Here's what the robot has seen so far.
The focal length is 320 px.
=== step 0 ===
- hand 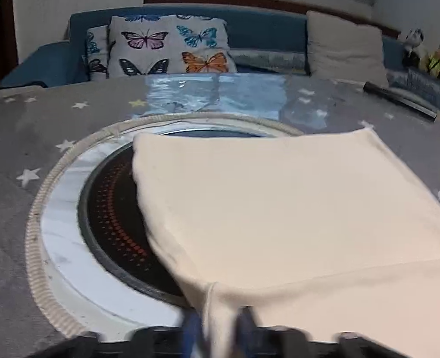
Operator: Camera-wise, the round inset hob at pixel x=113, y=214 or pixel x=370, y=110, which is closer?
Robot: round inset hob at pixel x=113, y=214
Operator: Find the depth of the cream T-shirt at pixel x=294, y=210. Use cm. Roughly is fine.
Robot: 26
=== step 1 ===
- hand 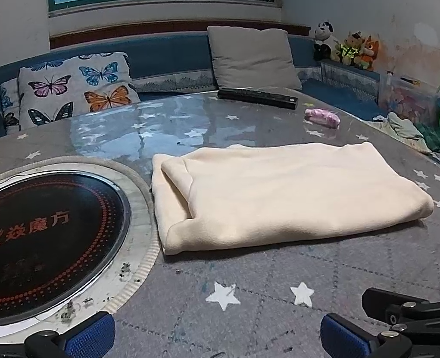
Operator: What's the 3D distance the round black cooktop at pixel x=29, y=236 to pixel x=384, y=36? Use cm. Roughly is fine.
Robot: 243
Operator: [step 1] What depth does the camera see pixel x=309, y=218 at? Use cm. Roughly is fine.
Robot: 28
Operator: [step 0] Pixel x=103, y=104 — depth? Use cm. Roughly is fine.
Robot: 43
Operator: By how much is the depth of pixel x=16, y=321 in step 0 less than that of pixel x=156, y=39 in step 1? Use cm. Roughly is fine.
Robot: 168
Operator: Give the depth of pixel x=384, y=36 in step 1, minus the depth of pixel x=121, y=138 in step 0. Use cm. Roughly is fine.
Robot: 160
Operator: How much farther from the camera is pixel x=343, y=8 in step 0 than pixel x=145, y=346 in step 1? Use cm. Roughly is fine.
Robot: 233
